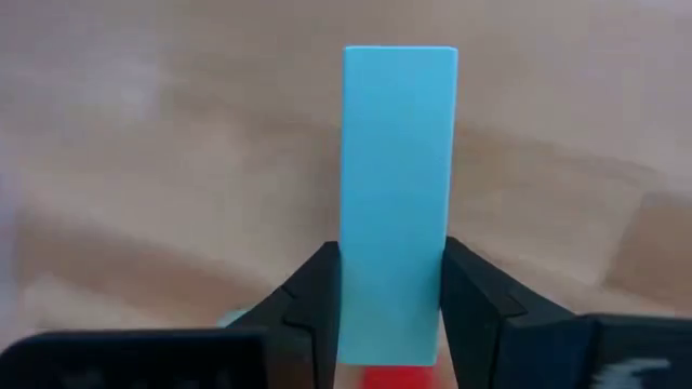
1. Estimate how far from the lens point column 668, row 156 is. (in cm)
11.7 cm
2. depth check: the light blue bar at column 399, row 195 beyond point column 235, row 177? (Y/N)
N
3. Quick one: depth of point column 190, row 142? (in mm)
153 mm
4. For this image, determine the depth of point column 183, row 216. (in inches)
6.3 in
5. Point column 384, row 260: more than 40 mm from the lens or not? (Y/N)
Y
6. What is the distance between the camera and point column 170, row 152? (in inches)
6.1 in
